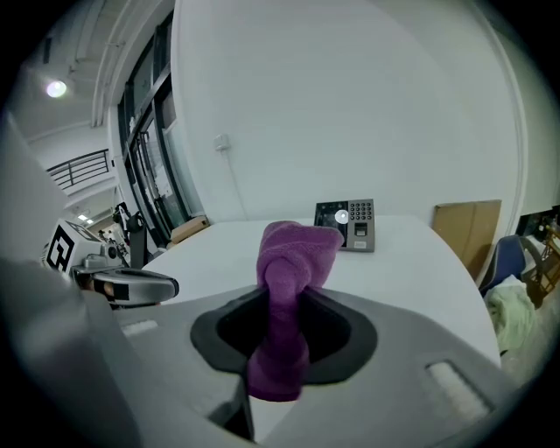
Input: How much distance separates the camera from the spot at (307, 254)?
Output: 10.5 cm.
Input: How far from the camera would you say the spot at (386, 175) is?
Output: 48.6 cm.
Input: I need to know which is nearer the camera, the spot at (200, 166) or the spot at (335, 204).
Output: The spot at (335, 204).
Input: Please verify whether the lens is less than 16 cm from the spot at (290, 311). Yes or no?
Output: Yes.
